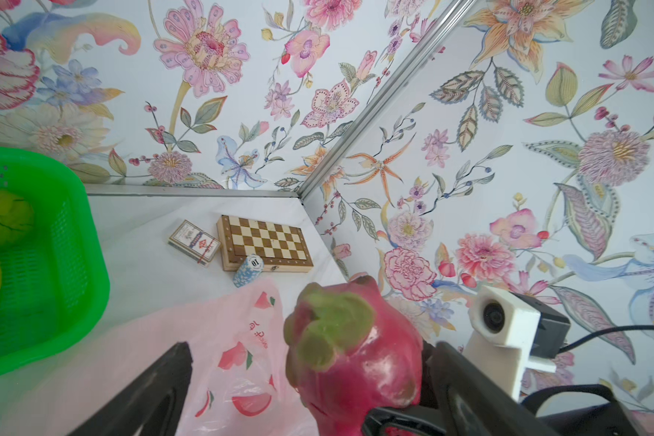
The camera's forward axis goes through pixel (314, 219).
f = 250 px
From the spot where the gripper fingertips meet, where is the blue-white cylinder? I want three numbers in inches, along the camera axes x right, y down, z forward.

(-4.8, 2.0, 15.8)

